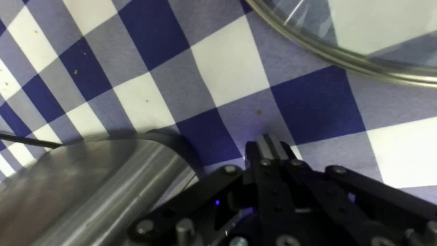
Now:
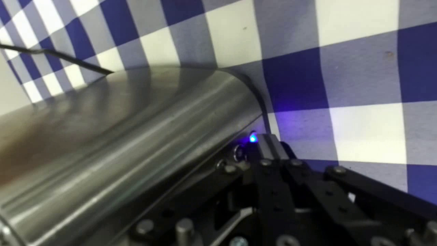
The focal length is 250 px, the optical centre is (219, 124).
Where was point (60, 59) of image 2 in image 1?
[2, 140]
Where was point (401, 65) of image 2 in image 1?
[284, 115]
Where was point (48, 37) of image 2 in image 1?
out of view
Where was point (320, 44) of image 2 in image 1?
[216, 105]
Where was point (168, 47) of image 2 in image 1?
[93, 119]
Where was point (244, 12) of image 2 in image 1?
[146, 84]
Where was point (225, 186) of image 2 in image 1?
on the gripper
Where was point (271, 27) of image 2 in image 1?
[172, 94]
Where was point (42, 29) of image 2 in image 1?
out of view
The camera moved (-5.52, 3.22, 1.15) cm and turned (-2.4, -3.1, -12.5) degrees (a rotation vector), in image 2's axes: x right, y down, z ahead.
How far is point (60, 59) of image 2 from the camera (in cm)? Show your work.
In image 1: (2, 140)
Lens distortion: small
Without the rotation = (2, 140) rotated by (2.4, 3.1, 12.5) degrees = (27, 85)
Disparity in x = 27 − 60 = -33 px
Pixels from centre = 27 − 219 = -192 px
Depth = (focal length × move right − pixels from centre × move ahead) ÷ disparity = (250 × (-5.52) − (-192) × 1.15) ÷ (-33) = (-1380 − (-220.8)) ÷ (-33) = -1159.2 ÷ (-33) = 35.1 cm
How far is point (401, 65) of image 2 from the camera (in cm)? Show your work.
In image 1: (284, 115)
Lens distortion: small
Without the rotation = (284, 115) rotated by (2.4, 3.1, 12.5) degrees = (300, 120)
Disparity in x = 300 − 401 = -101 px
Pixels from centre = 300 − 219 = 81 px
Depth = (focal length × move right − pixels from centre × move ahead) ÷ disparity = (250 × (-5.52) − 81 × 1.15) ÷ (-101) = (-1380 − 93.15) ÷ (-101) = -1473.15 ÷ (-101) = 14.6 cm
